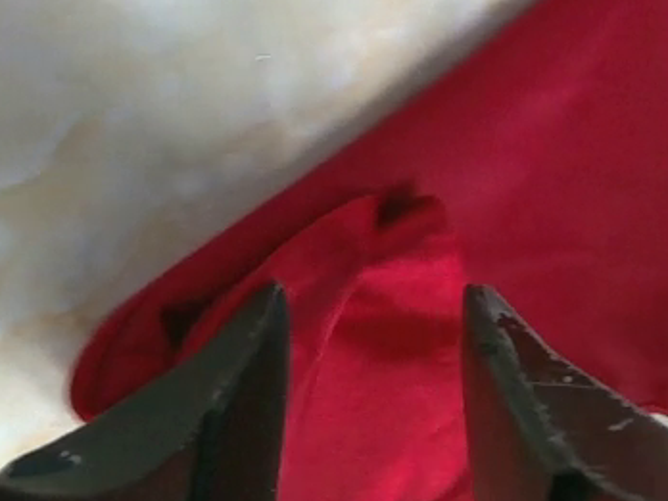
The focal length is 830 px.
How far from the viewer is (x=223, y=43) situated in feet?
0.445

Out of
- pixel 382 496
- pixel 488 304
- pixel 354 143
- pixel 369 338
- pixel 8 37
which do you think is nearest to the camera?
pixel 8 37

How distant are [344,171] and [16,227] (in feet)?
0.212

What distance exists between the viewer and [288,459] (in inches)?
8.31

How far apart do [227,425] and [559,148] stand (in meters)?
0.139

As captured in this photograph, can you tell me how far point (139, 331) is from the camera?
15.5cm

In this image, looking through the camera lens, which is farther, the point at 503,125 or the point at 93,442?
the point at 503,125

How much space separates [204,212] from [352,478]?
10.7cm

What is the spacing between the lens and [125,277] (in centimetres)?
15.1

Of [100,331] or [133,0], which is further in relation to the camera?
[100,331]

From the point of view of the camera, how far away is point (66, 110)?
12.5 cm

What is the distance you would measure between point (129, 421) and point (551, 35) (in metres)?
0.131

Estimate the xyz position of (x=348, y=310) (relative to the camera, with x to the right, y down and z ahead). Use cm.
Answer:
(0.4, 1.3, 19.1)

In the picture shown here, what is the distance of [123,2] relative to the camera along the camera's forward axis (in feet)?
0.398

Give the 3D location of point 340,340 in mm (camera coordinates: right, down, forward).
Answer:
(2, 21, 200)

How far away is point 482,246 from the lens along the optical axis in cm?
21.0

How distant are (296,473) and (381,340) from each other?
4.1cm

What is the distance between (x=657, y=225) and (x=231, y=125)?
154 millimetres

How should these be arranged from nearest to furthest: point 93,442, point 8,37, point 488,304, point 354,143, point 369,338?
point 93,442 → point 8,37 → point 488,304 → point 354,143 → point 369,338

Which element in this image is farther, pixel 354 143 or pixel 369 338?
pixel 369 338

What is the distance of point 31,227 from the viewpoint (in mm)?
134

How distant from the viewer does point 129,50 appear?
12.6 centimetres

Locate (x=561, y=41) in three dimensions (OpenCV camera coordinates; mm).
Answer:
(51, -47, 181)
